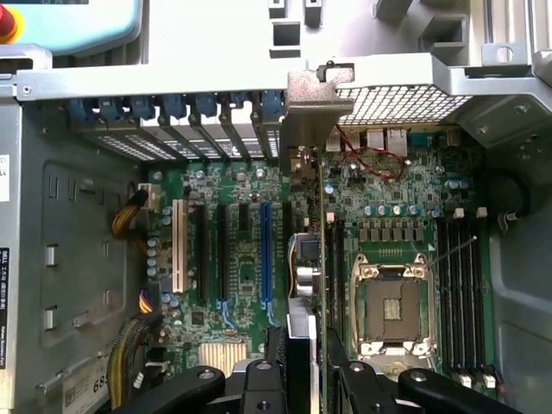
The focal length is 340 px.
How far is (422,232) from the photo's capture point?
12.23 inches

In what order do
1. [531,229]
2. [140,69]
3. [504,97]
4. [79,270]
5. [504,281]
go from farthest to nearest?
[504,281]
[531,229]
[79,270]
[504,97]
[140,69]

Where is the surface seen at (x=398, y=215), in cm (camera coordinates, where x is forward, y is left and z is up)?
(31.9, -11.6, -0.4)

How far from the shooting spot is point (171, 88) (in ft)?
0.590

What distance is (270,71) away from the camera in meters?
0.178

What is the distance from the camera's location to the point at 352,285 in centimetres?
31.6

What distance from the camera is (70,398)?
22.6cm

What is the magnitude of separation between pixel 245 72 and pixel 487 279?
284 millimetres

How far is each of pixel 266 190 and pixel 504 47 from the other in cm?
20.9

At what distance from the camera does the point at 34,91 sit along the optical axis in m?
0.183

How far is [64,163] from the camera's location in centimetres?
22.2

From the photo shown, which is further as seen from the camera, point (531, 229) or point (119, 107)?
point (531, 229)

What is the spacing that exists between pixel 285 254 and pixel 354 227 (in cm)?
7.1

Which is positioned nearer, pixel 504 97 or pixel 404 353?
pixel 504 97

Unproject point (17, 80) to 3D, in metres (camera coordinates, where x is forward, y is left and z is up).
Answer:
(0.183, 0.141, 0.071)

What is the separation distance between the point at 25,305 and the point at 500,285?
1.177ft

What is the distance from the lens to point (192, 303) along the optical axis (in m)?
0.323

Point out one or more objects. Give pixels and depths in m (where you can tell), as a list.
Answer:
- CPU socket [392, 303]: 0.313 m
- gpu [304, 275]
